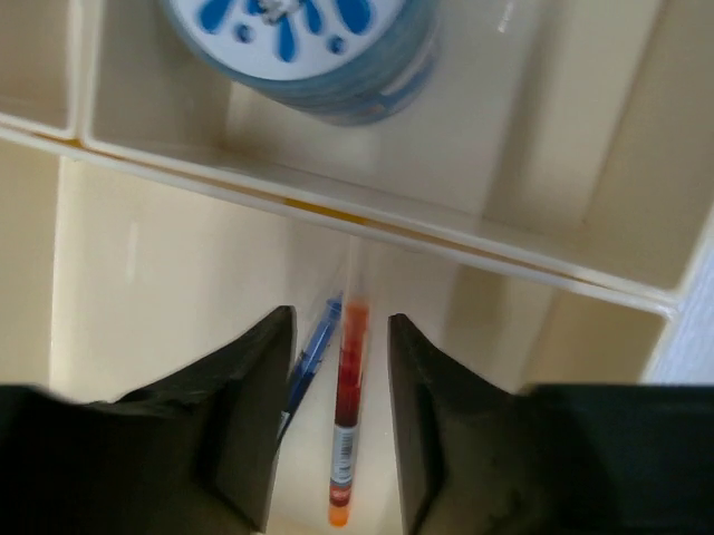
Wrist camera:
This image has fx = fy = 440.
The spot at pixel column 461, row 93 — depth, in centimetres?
About 15.9 centimetres from the camera.

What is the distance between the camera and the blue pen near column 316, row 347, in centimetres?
Somewhere near 19.1 centimetres.

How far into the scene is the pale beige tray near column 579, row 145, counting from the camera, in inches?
It's roughly 6.1 inches from the lens.

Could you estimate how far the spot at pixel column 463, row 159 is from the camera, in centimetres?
Roughly 16.3 centimetres from the viewpoint.

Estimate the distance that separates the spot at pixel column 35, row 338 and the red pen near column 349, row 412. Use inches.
About 5.7 inches.

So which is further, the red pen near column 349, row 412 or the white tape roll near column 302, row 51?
Farther: the red pen

